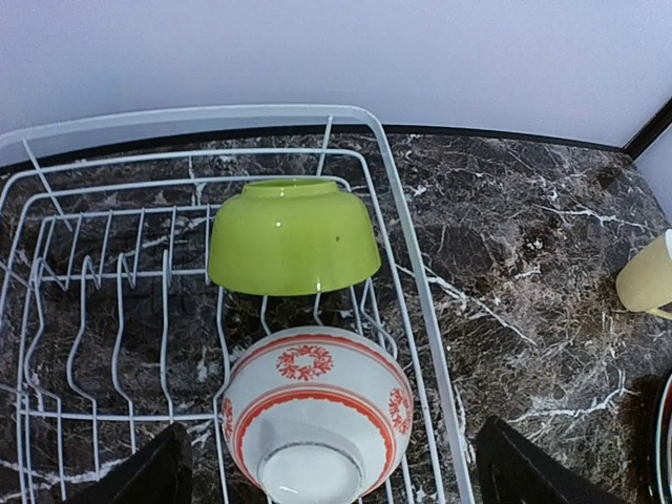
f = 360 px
range to the spot at pixel (147,93) (metres): 0.319
range to the spot at pixel (105,355) (metres): 0.242
the spot at pixel (172,259) depth (from camera) (metres): 0.291
the spot at pixel (103,194) depth value (metres): 0.309
the spot at pixel (172,259) → the spot at pixel (292,365) length (metres): 0.179
viewer distance to the spot at pixel (252,217) (metres): 0.189
which farther the spot at pixel (292,365) vs the spot at pixel (101,330): spot at pixel (101,330)
Distance (the spot at pixel (103,194), the spot at pixel (252,217)) (metres): 0.223
